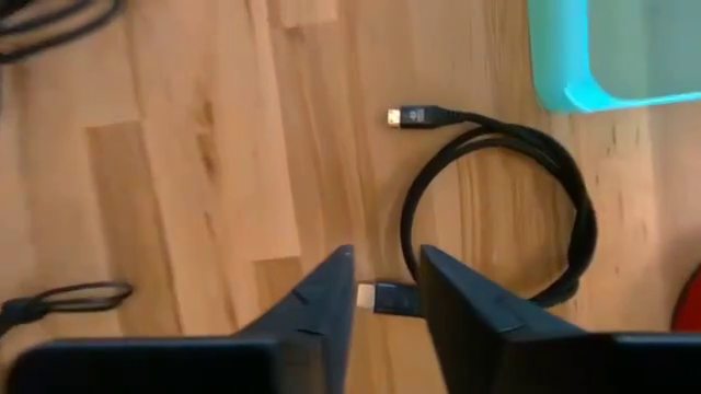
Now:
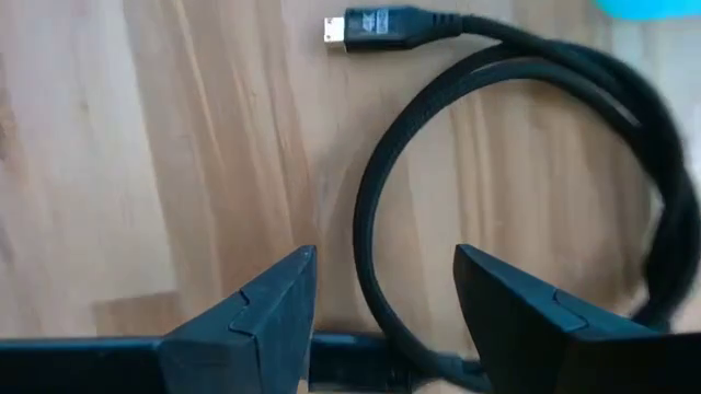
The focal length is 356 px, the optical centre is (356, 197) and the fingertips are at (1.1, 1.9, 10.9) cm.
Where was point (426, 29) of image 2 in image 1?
[443, 119]
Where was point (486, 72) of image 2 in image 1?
[475, 142]
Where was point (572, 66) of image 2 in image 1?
[524, 138]
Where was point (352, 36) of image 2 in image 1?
[404, 122]
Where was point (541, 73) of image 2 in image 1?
[506, 143]
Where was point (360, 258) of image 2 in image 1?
[404, 241]
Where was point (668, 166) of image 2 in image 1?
[578, 195]
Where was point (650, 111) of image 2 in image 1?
[565, 162]
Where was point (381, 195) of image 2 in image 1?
[416, 209]
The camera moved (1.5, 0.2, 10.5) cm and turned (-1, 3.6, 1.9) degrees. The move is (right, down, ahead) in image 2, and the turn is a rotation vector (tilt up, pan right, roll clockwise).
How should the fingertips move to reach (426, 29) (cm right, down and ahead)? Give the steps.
Same point in image 1: (443, 119)
Lens distortion: small
Without the rotation = (443, 119) rotated by (1, -3.6, -1.9) degrees = (417, 111)
Shift in y = 111 - 29 = 82 px
Pixels from centre = 111 - 197 = -86 px
Depth = (focal length × move down - pixels from centre × move ahead) / shift = (356 × 0.2 - (-86) × 10.5) / 82 = (71.2 - (-903)) / 82 = 974.2 / 82 = 11.9 cm
Right of the camera = (x - centre x) × depth / focal length = (426 - 356) × 11.9 / 356 = 2.3 cm
Down from the camera = (y - centre y) × depth / focal length = (29 - 197) × 11.9 / 356 = -5.6 cm
From the fingertips = (right, down, depth) - fingertips = (2.3, -5.6, 11.9) - (1.1, 1.9, 10.9) = (1.2, -7.5, 1.0) cm
If I closed now, would that point be between the fingertips? no
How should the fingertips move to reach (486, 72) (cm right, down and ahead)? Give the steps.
Same point in image 1: (475, 142)
Lens distortion: small
Without the rotation = (475, 142) rotated by (1, -3.6, -1.9) degrees = (449, 133)
Shift in y = 133 - 72 = 61 px
Pixels from centre = 133 - 197 = -64 px
Depth = (focal length × move down - pixels from centre × move ahead) / shift = (356 × 0.2 - (-64) × 10.5) / 61 = (71.2 - (-672)) / 61 = 743.2 / 61 = 12.2 cm
Right of the camera = (x - centre x) × depth / focal length = (486 - 356) × 12.2 / 356 = 4.5 cm
Down from the camera = (y - centre y) × depth / focal length = (72 - 197) × 12.2 / 356 = -4.3 cm
From the fingertips = (right, down, depth) - fingertips = (4.5, -4.3, 12.2) - (1.1, 1.9, 10.9) = (3.4, -6.2, 1.3) cm
If I closed now, would that point be between the fingertips? no
